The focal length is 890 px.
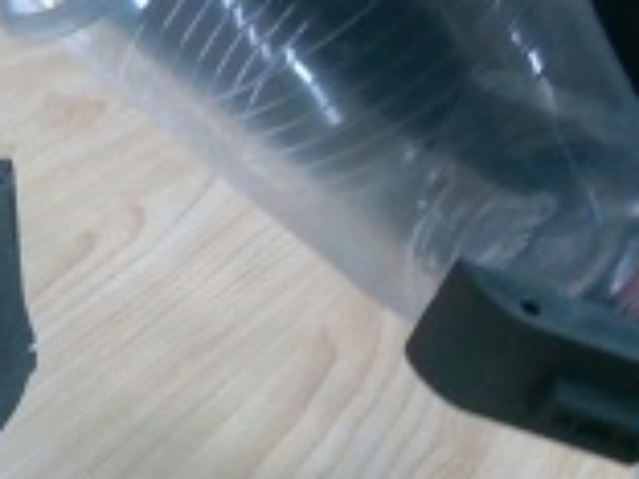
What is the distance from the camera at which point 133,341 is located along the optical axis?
332 millimetres

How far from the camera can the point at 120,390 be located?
0.312 meters

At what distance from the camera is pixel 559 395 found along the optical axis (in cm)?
13.7

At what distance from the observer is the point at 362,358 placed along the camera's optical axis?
388 millimetres

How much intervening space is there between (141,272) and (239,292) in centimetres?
4.4

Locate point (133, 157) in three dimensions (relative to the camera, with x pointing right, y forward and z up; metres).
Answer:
(-0.089, 0.417, 0.039)

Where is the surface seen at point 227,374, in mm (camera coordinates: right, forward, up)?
(-36, 343, -52)

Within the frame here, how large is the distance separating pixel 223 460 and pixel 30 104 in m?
0.200

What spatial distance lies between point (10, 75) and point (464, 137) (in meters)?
0.339

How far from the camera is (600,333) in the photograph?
135 mm

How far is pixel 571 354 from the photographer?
0.441 ft

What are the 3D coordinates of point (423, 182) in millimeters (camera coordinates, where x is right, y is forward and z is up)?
(16, 138, 9)

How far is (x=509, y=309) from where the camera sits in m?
0.133

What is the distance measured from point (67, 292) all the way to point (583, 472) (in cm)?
23.5

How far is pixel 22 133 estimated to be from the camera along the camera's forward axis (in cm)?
39.2

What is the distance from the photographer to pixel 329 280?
41.8cm

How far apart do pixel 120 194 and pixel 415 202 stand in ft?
0.896

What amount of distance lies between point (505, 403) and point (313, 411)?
8.46 inches
